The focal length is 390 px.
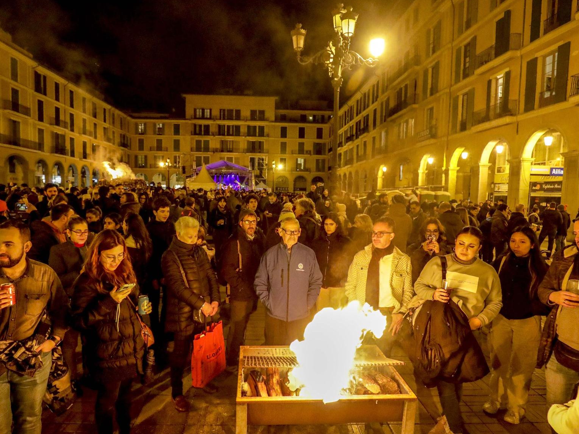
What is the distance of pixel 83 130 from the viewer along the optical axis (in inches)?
1659

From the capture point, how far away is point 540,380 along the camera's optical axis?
15.7 ft

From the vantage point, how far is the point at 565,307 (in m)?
3.15

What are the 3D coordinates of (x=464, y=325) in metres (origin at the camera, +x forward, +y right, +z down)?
(3.30, 1.45, 0.90)

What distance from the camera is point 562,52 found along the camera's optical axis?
15.5 metres

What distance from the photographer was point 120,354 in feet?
9.53

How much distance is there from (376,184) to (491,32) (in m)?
17.5

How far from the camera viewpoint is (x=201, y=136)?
56543 mm

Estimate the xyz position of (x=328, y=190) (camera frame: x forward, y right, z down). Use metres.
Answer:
(10.61, 1.04, -0.71)

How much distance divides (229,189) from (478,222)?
1077 centimetres

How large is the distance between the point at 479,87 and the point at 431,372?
21115 millimetres

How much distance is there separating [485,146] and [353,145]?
2614 cm

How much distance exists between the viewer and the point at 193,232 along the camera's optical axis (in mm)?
3916

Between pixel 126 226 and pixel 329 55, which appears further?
pixel 329 55

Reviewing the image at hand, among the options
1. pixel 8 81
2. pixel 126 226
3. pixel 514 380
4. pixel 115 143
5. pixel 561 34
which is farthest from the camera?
pixel 115 143

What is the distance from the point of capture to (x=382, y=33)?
8.49 m

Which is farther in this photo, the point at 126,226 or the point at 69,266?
the point at 126,226

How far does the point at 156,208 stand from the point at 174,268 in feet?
6.94

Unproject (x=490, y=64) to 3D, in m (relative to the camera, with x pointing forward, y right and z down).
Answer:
(19.01, 9.42, -7.17)

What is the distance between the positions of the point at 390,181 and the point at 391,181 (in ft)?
0.60

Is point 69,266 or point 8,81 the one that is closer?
point 69,266

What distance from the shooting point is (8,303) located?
226cm

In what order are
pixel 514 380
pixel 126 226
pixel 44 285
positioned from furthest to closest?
1. pixel 126 226
2. pixel 514 380
3. pixel 44 285
